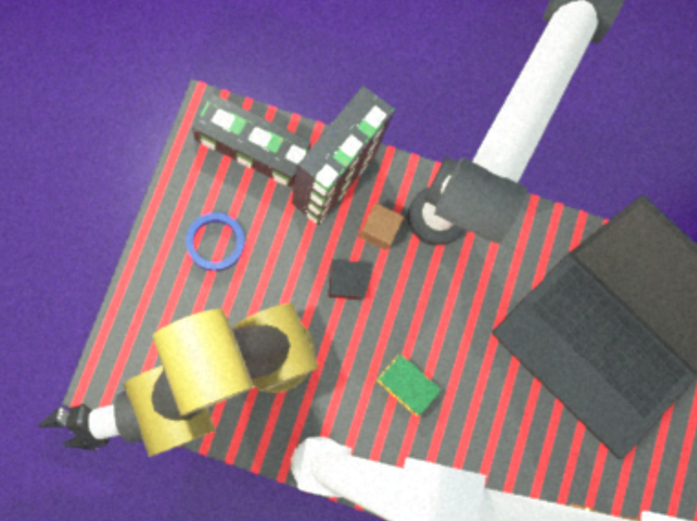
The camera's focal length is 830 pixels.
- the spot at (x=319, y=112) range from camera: 2.38m
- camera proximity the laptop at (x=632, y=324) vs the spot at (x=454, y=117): The laptop at (x=632, y=324)
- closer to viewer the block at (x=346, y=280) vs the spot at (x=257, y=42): The block at (x=346, y=280)
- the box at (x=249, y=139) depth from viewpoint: 1.42m
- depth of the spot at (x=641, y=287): 1.45m
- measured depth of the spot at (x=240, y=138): 1.42m
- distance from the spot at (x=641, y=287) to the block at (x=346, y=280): 0.50m
